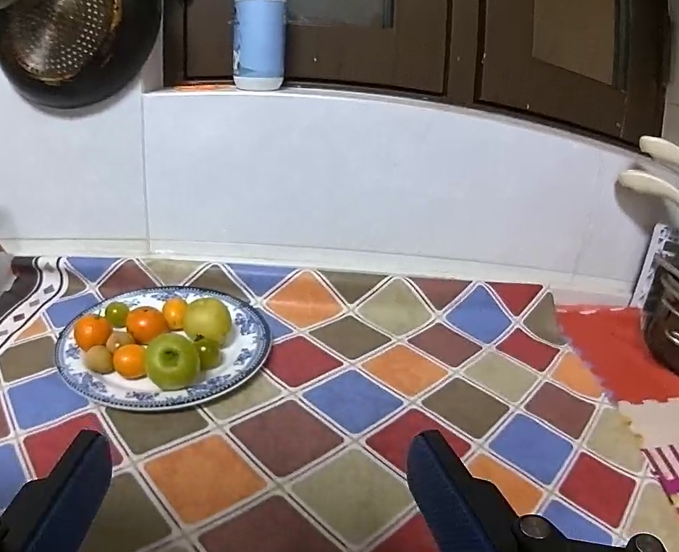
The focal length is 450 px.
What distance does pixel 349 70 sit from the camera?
0.528 m

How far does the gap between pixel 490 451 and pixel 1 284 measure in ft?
1.966

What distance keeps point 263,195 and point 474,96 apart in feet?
1.030

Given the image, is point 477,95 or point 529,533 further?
point 477,95

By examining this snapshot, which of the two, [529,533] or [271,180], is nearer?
[529,533]

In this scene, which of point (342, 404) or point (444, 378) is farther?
point (444, 378)

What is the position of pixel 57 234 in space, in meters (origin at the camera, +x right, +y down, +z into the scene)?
(-0.373, -0.063, 0.511)

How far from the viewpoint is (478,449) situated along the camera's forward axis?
1.129ft

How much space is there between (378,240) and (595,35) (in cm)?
47.2

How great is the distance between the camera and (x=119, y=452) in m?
0.287

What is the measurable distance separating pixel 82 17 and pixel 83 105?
0.115 m

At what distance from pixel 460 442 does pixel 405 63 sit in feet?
1.465

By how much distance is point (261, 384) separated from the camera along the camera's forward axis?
391 mm

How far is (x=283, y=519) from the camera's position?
26.2 centimetres

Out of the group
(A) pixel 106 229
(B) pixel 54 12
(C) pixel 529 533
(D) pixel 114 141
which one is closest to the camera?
(C) pixel 529 533

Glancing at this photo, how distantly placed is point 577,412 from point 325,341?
28.2 cm

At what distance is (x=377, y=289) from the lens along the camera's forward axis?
53.3cm

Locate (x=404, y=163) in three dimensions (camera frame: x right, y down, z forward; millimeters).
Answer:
(79, -132, 515)

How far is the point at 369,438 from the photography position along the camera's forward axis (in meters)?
0.344

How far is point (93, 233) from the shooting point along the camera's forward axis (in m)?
0.517

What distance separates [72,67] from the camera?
1.284 feet

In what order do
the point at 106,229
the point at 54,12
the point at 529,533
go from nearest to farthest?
the point at 529,533, the point at 54,12, the point at 106,229

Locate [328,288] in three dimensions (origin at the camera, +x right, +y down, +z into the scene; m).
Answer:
(-0.013, 0.015, 0.528)
